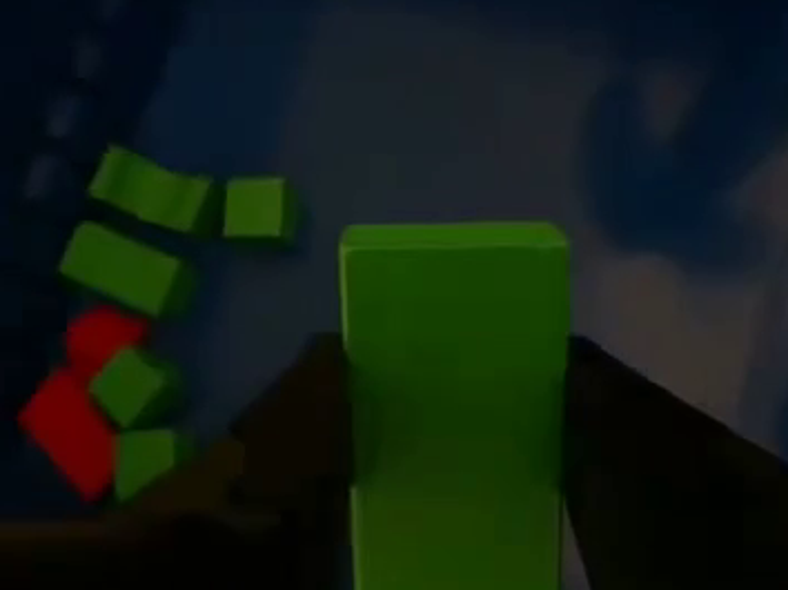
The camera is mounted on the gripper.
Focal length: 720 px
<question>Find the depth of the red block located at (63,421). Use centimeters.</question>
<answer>Somewhere near 34.8 centimeters.</answer>
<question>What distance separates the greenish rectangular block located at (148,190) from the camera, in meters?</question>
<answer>0.377 meters.</answer>
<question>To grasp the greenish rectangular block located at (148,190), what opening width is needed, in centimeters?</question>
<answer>It measures about 2.9 centimeters.</answer>
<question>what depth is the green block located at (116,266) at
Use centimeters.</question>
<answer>About 35.4 centimeters.</answer>
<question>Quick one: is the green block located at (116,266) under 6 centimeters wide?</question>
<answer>yes</answer>
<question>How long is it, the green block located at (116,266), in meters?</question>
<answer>That's around 0.064 meters.</answer>
